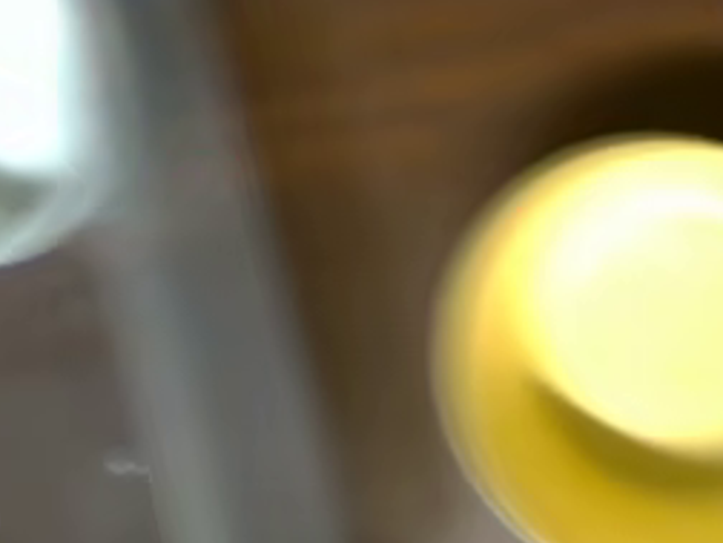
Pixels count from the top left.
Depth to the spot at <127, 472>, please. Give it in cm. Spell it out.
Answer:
thirty-five centimetres
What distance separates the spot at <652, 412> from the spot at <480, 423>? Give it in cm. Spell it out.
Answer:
five centimetres
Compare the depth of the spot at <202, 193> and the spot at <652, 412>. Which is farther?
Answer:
the spot at <202, 193>
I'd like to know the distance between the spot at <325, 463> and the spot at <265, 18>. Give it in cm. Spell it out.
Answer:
fifteen centimetres
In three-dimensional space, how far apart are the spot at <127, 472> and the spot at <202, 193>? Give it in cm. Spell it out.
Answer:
eleven centimetres
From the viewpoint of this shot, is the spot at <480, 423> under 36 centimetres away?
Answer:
yes
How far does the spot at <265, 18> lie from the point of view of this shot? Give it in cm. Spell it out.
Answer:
thirty-two centimetres
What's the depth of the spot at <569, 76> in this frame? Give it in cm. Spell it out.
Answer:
twenty-eight centimetres
